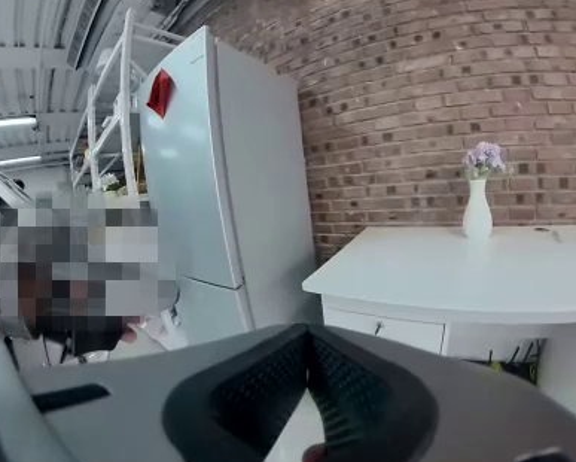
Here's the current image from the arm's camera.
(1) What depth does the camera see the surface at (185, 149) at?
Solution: about 684 mm
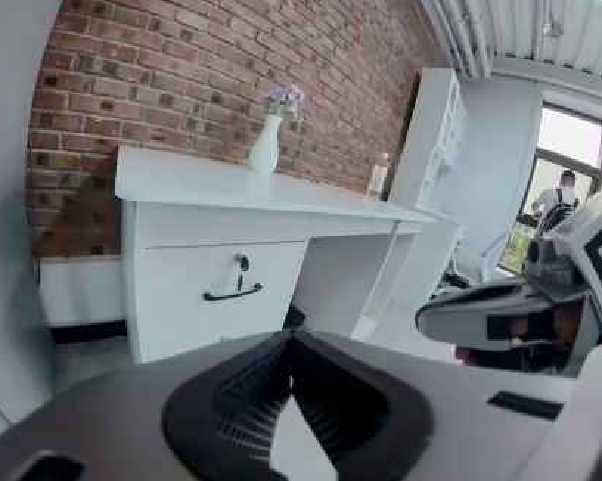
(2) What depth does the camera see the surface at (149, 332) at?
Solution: about 300 mm
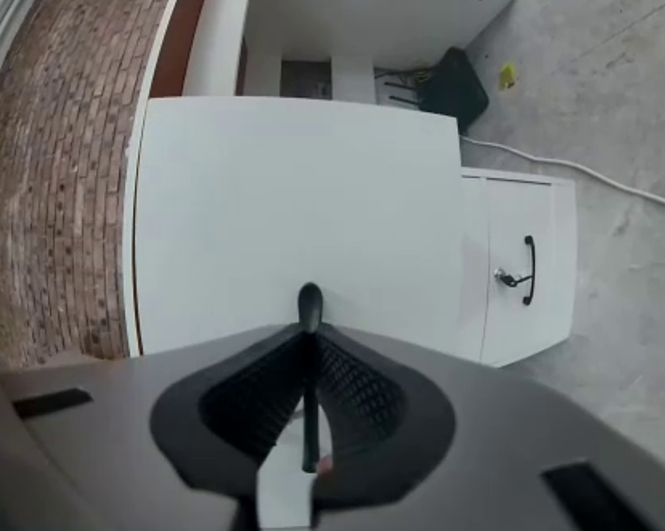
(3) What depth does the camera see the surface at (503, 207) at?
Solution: about 341 mm
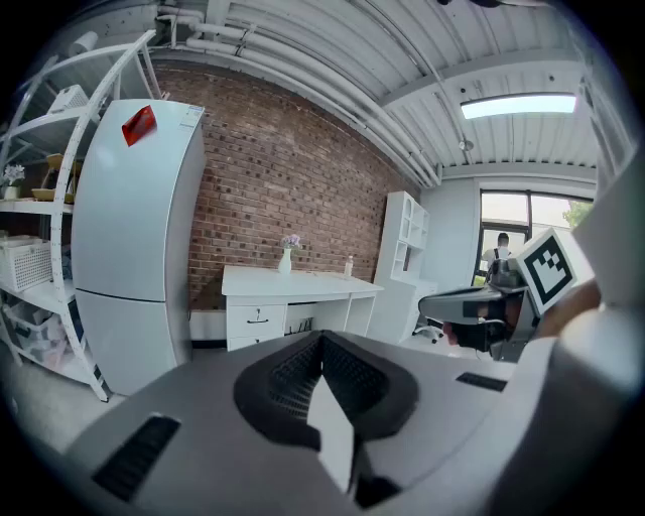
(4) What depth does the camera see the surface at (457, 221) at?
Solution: about 2146 mm
